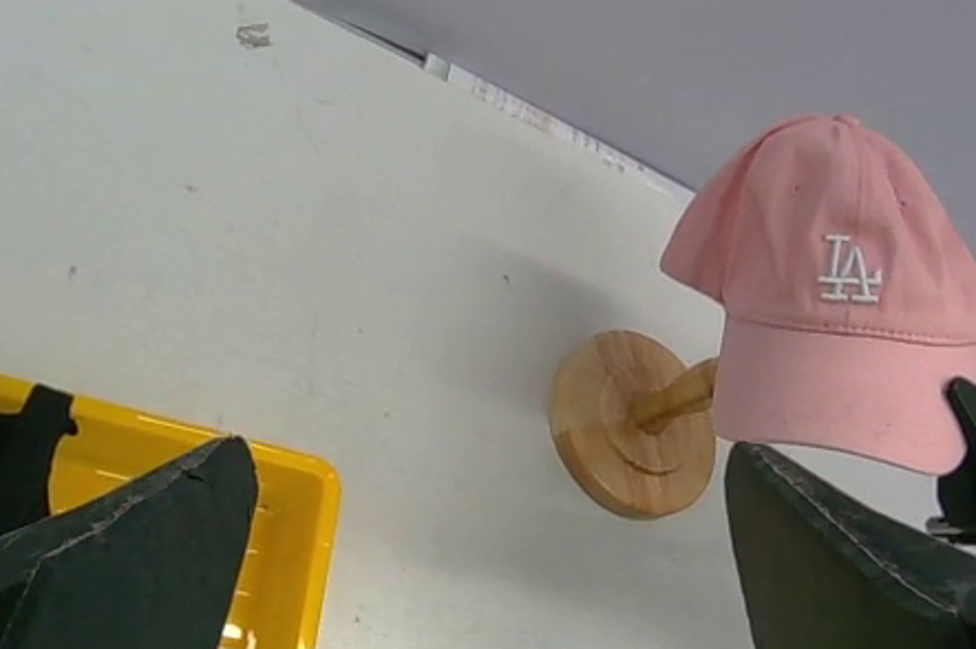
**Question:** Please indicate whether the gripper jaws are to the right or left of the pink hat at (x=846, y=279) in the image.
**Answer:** left

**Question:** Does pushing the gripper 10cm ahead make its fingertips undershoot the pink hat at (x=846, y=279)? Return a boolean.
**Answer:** true

